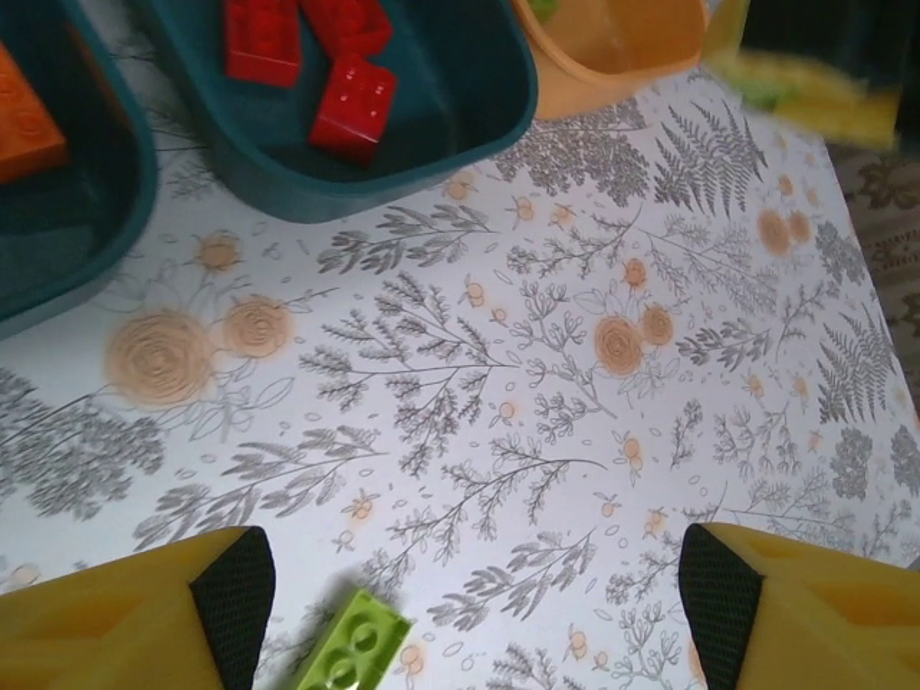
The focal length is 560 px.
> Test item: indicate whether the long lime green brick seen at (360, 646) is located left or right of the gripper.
Easy: left.
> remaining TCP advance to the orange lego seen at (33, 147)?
15.2 centimetres or so.
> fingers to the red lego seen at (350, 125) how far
approx 24.0 centimetres
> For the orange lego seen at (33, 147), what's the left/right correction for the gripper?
Something like 16.6 centimetres left.
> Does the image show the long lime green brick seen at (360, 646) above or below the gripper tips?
In the image, the long lime green brick seen at (360, 646) is below the gripper tips.
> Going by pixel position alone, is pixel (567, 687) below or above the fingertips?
In the picture, pixel (567, 687) is below the fingertips.
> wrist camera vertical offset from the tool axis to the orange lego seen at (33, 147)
Offset is 4.8 centimetres up.
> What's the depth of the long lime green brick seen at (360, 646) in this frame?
Its depth is about 24.6 centimetres.
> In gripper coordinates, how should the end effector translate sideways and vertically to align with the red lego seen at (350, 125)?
The gripper should go 6.0 centimetres left and 4.9 centimetres up.
